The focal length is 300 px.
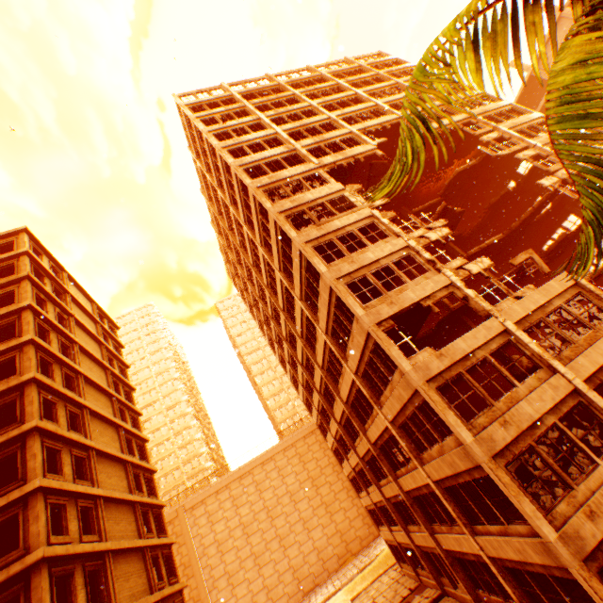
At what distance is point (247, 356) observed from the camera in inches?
2835

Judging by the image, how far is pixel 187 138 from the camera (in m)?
31.6

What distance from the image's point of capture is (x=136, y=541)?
19.2 metres

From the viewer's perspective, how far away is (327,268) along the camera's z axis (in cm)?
1513

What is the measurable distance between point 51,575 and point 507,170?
4194 centimetres

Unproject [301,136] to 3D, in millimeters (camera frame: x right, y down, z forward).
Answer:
(-37, -13025, 23750)

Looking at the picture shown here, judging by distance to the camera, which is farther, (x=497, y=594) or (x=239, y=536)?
(x=239, y=536)

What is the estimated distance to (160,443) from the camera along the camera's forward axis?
6062 centimetres

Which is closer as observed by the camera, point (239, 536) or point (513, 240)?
point (513, 240)

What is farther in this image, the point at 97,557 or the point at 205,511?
the point at 205,511

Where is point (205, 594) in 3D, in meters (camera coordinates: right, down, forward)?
(-12.83, 39.24, 40.44)

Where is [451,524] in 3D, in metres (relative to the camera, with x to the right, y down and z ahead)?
(7.14, 10.59, 14.33)

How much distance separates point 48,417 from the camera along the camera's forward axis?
20.0 m

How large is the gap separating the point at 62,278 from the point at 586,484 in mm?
37427

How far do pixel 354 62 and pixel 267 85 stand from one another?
1123 centimetres

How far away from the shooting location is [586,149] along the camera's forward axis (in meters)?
3.09

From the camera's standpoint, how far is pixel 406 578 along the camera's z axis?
25344 millimetres

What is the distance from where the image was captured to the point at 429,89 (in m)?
3.81

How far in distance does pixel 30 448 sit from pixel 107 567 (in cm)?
759

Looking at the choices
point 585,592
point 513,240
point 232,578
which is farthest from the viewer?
point 232,578

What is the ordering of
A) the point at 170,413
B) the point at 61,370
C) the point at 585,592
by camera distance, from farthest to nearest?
1. the point at 170,413
2. the point at 61,370
3. the point at 585,592

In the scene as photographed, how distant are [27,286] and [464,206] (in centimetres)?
3746

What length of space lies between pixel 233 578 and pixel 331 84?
62.0 metres
